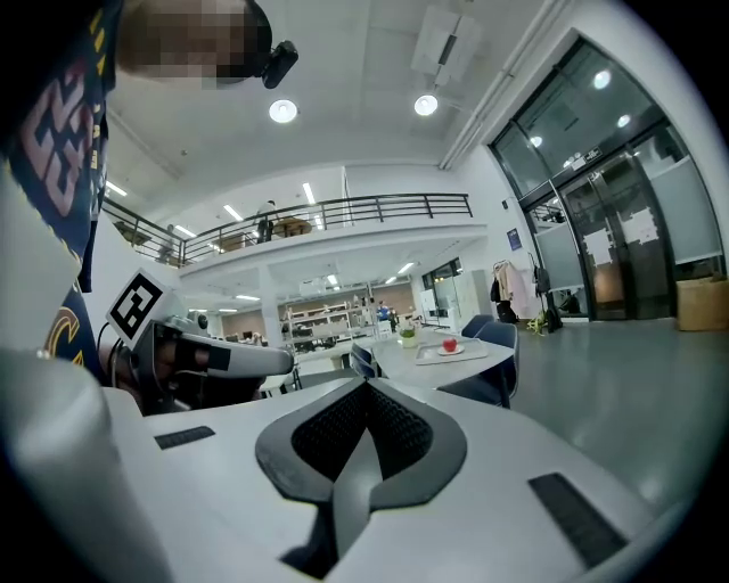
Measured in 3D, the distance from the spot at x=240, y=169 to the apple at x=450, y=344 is 5.65 metres.
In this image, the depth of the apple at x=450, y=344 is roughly 0.88 metres.
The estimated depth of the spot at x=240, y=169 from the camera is 3.26 metres.
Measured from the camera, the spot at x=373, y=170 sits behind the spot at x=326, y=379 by 1.02 metres.
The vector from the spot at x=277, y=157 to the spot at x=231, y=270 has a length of 3.00 metres.
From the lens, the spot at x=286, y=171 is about 3.72 metres away.
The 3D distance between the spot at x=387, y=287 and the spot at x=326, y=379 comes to 4.97 metres.
